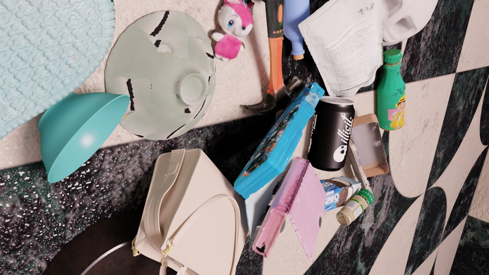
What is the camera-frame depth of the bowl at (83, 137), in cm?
37.8
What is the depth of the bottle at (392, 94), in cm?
89.2
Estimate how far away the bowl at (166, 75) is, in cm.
45.5
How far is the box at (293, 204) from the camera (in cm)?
61.5
